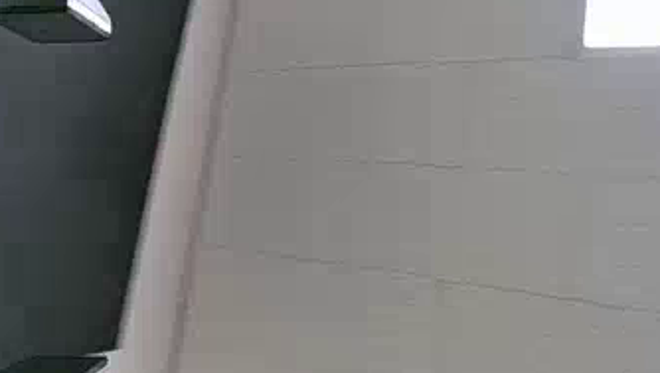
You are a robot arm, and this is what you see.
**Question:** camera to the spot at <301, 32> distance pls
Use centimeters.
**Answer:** 140 cm

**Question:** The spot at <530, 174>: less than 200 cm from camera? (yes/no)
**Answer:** yes

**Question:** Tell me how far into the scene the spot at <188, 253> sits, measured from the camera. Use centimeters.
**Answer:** 136 cm

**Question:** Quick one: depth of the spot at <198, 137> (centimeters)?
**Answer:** 137 cm

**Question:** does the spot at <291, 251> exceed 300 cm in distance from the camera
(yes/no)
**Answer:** no

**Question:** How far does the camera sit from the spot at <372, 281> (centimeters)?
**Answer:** 116 cm

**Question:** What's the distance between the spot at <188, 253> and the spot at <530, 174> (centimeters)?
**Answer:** 103 cm

